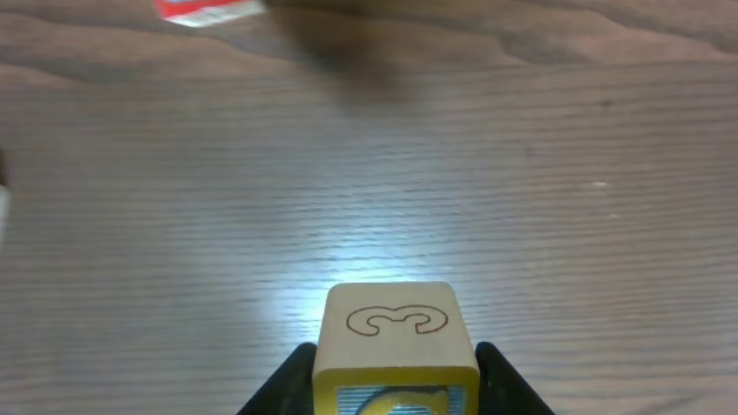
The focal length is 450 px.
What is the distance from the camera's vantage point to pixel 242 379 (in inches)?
8.53

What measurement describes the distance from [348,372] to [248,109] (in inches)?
5.08

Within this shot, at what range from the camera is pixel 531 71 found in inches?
7.11

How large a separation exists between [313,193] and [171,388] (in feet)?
0.389

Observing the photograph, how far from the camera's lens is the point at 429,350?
80 mm

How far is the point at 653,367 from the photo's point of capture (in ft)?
0.761

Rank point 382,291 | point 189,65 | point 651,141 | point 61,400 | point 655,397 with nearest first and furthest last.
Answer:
1. point 382,291
2. point 189,65
3. point 651,141
4. point 61,400
5. point 655,397

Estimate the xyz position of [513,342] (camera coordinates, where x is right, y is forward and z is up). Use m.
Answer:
(0.073, 0.221, -0.068)

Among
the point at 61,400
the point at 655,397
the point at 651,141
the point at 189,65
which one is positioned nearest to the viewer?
the point at 189,65

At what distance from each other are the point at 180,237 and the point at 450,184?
0.117 metres

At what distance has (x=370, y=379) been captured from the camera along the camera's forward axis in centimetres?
7.7

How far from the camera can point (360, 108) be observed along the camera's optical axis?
181mm

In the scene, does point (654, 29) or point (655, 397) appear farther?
point (655, 397)

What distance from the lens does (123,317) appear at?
0.665 ft

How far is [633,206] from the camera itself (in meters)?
0.202

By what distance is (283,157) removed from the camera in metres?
0.185

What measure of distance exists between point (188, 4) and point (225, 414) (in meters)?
0.185

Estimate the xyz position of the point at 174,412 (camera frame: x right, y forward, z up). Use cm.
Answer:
(-9.4, 22.0, -10.0)

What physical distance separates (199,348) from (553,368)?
0.578 ft

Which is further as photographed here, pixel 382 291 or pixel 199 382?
pixel 199 382

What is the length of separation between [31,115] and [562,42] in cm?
20.9

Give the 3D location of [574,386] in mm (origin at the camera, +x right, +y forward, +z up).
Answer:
(110, 232, -96)

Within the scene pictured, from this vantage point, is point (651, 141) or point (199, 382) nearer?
point (651, 141)
